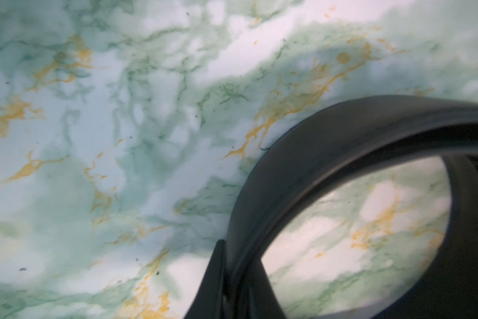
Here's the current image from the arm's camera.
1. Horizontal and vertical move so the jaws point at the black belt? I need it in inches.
right by 5.1 in / down by 1.3 in
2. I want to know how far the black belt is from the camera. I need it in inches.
approximately 4.3 in
